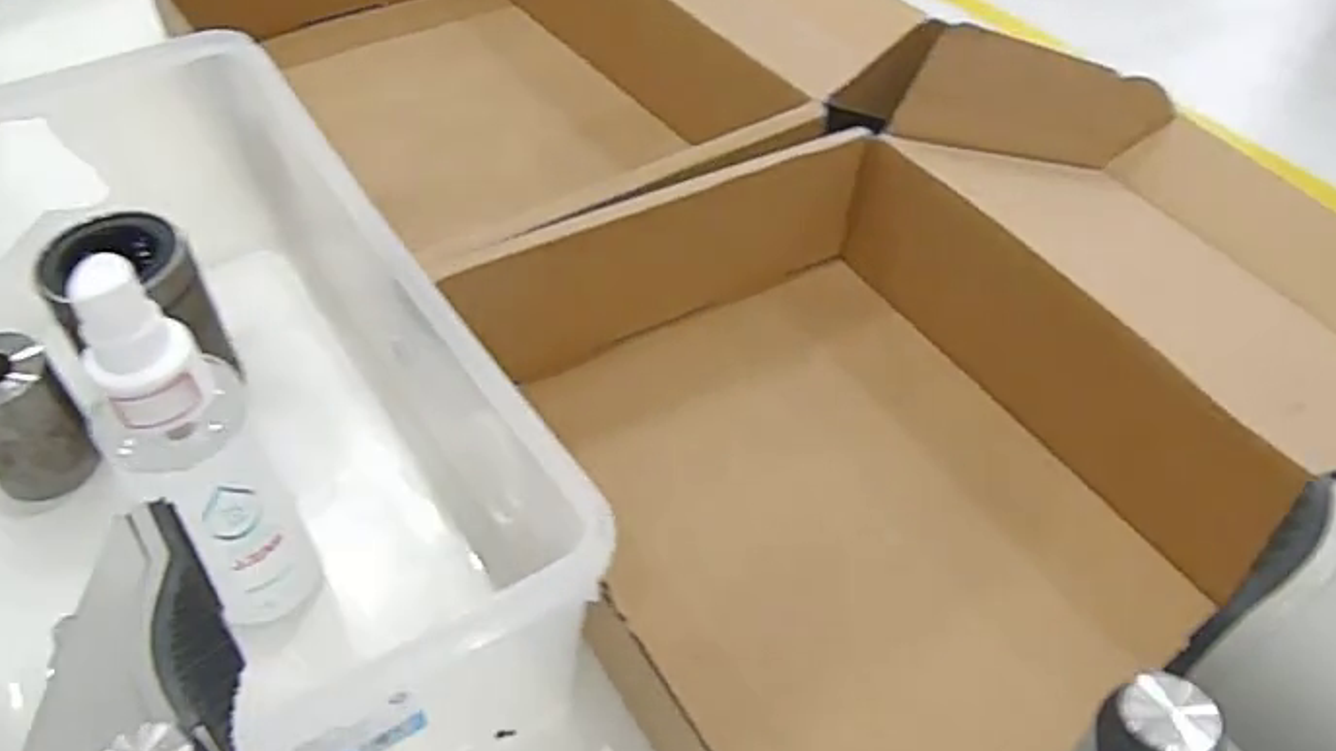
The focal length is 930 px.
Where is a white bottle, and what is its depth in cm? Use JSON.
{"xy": [173, 427], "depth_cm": 24.3}
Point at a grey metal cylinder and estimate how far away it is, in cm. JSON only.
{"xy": [0, 392], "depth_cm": 31.0}
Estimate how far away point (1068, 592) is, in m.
0.344
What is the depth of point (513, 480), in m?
0.267
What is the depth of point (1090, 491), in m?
0.376
